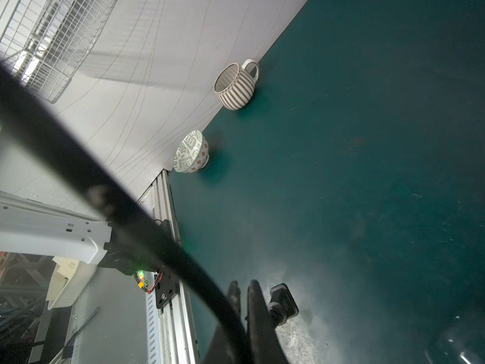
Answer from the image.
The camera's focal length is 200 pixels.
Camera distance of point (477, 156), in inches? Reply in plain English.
The camera is separated from point (477, 156) by 9.2 inches.
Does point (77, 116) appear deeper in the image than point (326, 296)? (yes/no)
yes
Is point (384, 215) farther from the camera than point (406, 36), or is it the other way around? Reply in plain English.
Looking at point (384, 215) and point (406, 36), the one further back is point (406, 36).
